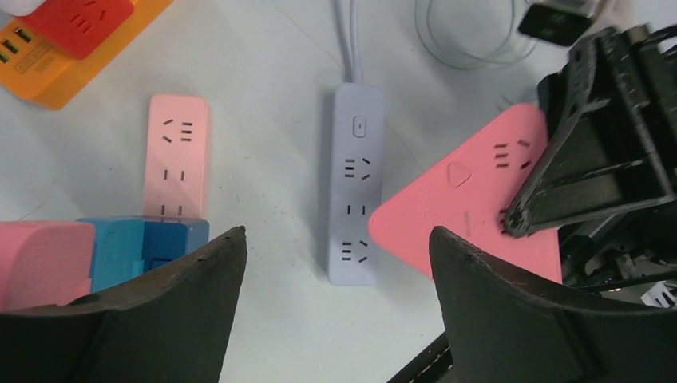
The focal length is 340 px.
If I exchange the positions of the adaptor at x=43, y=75 and the grey-white power strip, which way does the grey-white power strip travel in this photo, right or left?
(A) right
(B) left
-> (B)
If I want a cropped picture showing the adaptor without the grey-white power strip, should I cut from the right or left side?
(A) right
(B) left
-> (A)
Working up from the photo's lower edge, would the grey-white power strip be met later than the adaptor?
(A) no
(B) yes
-> (A)
